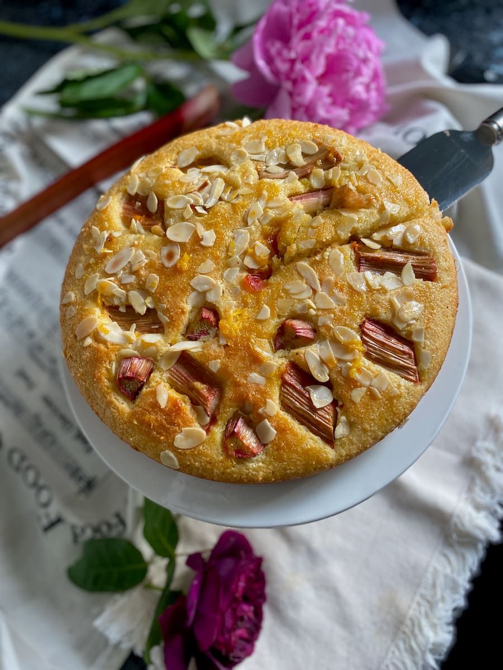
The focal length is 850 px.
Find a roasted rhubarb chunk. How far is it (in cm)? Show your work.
Pixel: (306, 168)
Edge pixels: (259, 176), (341, 156)
Apparent size = sqrt((341 - 259)^2 + (176 - 156)^2) = 84 px
Real size ≈ 5.0 cm
Depth = focal length * real size / apparent size = 850 * 5.0 / 84 = 50.6 cm
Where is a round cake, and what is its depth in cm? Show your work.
Pixel: (259, 301)
Edge pixels: (66, 357), (447, 247)
Apparent size = sqrt((447 - 66)^2 + (357 - 247)^2) = 397 px
Real size ≈ 22.4 cm
Depth = focal length * real size / apparent size = 850 * 22.4 / 397 = 48.0 cm
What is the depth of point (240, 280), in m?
0.482
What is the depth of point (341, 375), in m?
0.467
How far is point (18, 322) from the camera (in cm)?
67.1
